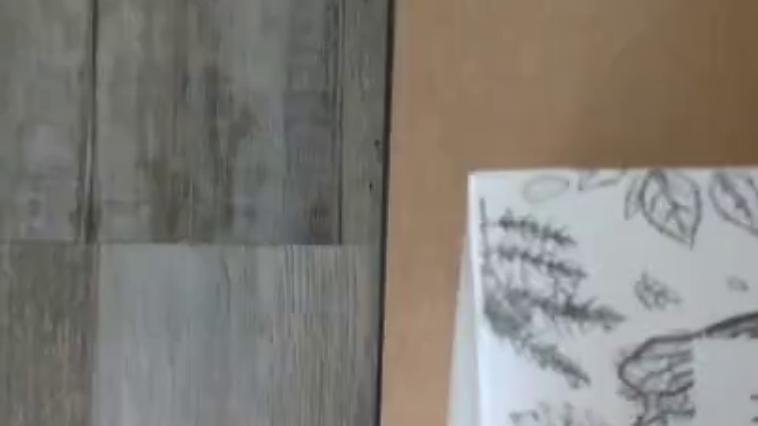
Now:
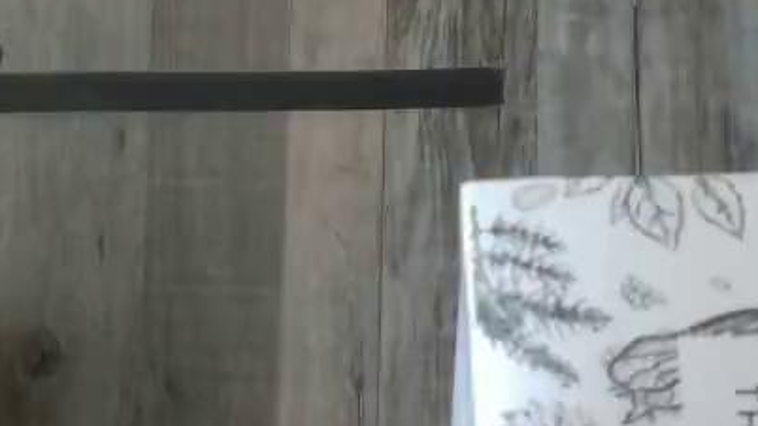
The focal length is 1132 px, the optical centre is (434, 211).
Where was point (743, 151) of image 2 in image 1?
[234, 124]
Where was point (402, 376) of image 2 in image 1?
out of view
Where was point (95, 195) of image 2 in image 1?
out of view
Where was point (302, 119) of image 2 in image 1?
out of view
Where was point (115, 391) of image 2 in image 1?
out of view
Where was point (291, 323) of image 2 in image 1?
out of view
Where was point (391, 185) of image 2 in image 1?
out of view
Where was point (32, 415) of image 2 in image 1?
out of view
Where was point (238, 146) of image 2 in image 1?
out of view
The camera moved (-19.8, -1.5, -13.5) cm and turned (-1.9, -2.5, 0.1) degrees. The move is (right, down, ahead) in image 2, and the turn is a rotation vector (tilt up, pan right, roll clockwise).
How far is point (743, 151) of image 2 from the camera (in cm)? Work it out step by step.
Match in image 1: (234, 124)
Lens distortion: small
With the camera's turn undone = (234, 124) rotated by (1.9, 2.5, -0.1) degrees = (284, 87)
Disparity in x = 284 - 743 = -459 px
Pixels from centre = 284 - 434 = -150 px
Depth = (focal length × move right - pixels from centre × move ahead) / disparity = (1132 × (-19.8) - (-150) × (-13.5)) / (-459) = (-22413.6 - 2025) / (-459) = -24438.6 / (-459) = 53.2 cm
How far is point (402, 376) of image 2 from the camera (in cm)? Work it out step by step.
Match in image 1: out of view, so can't triangulate
Depth ≈ 52.3 cm
